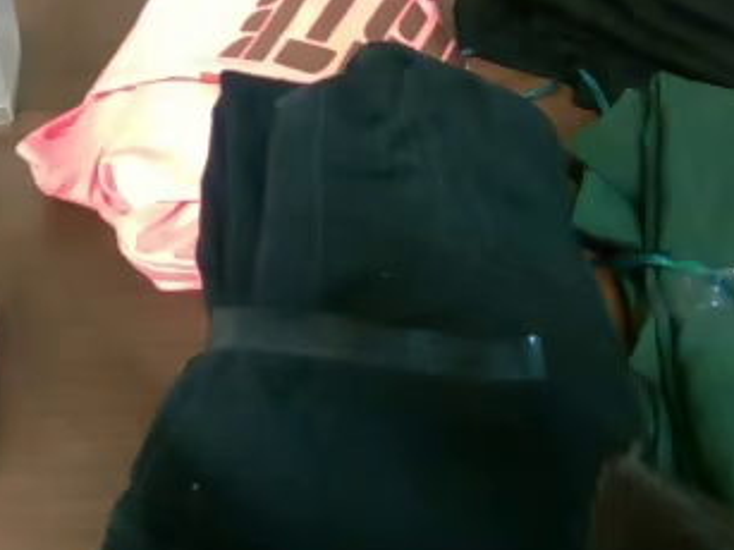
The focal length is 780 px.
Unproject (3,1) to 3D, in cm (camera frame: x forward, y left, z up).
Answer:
(29.7, 15.1, 11.5)

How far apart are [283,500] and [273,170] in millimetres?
102

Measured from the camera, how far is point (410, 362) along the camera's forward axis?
0.21m

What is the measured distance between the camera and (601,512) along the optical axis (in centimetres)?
10.2

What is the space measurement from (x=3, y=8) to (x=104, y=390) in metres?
0.17

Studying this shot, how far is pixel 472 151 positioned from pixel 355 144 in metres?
0.04

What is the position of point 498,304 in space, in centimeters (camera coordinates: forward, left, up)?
(22.3, -3.4, -0.8)

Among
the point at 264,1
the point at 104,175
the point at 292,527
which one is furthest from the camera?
the point at 264,1

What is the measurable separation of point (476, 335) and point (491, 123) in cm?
7.6

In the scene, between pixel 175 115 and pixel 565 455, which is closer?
pixel 565 455

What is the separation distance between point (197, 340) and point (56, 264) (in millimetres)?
61

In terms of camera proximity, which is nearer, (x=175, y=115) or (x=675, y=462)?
(x=675, y=462)

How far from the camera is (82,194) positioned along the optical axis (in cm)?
27.0

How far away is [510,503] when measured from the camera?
194mm

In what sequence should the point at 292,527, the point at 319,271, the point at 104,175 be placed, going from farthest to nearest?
the point at 104,175 > the point at 319,271 > the point at 292,527

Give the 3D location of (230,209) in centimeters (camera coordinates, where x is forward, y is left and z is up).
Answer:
(24.1, 4.3, 2.1)

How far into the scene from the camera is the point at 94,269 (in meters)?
0.26

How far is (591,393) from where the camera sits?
21.2 centimetres

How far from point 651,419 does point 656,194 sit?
0.07m

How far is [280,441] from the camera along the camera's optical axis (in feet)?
0.64

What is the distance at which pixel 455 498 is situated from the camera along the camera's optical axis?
0.634 feet

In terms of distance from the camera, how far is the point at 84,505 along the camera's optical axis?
0.21 metres

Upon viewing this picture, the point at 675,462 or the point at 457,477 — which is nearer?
the point at 457,477
